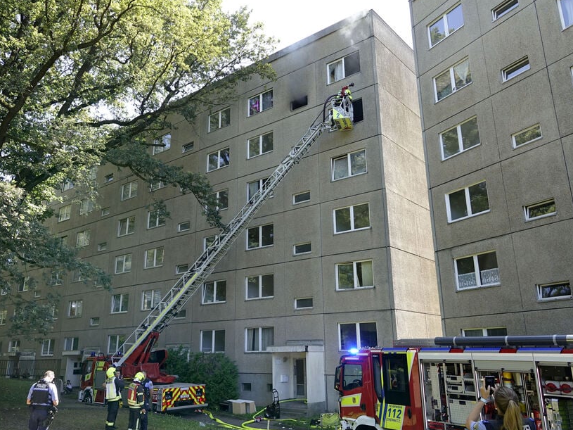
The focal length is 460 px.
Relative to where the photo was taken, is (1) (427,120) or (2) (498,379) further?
(1) (427,120)

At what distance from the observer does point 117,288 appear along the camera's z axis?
29513 mm

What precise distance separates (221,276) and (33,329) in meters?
8.57

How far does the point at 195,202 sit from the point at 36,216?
9.99 m

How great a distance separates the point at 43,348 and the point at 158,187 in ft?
53.7

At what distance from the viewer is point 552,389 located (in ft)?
24.8

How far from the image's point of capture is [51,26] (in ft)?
50.2

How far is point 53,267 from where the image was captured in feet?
57.7

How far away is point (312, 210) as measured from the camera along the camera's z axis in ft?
68.7

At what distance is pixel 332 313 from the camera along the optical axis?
62.2 ft

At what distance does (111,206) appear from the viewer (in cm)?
3226

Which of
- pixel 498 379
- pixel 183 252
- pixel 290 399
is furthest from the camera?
pixel 183 252

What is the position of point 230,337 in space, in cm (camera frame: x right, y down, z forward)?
(-269, 593, 2224)

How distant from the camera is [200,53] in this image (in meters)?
20.0

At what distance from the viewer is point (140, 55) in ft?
61.5

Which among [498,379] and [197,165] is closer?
[498,379]

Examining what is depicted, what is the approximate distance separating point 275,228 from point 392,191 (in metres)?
5.98

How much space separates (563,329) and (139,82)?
1707 cm

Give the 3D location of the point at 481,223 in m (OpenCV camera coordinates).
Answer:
(6.53, 0.28, 15.12)

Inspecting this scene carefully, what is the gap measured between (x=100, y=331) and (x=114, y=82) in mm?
17621

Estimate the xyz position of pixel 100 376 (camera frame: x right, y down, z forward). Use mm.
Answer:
(-8031, 6974, 19916)

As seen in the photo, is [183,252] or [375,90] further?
[183,252]

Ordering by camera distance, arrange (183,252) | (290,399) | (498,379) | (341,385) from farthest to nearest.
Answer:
(183,252) > (290,399) > (341,385) > (498,379)
